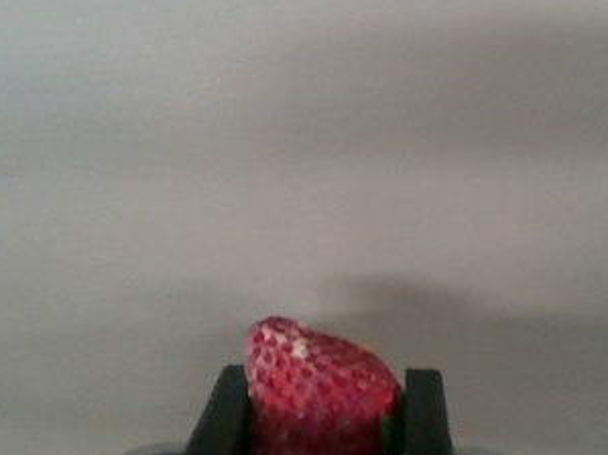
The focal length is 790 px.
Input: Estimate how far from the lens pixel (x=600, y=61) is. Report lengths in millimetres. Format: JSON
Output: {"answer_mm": 169}
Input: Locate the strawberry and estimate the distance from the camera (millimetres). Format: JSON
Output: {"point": [318, 441], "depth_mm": 142}
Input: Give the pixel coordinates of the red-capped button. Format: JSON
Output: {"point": null}
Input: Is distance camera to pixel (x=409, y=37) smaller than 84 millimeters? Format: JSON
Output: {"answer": false}
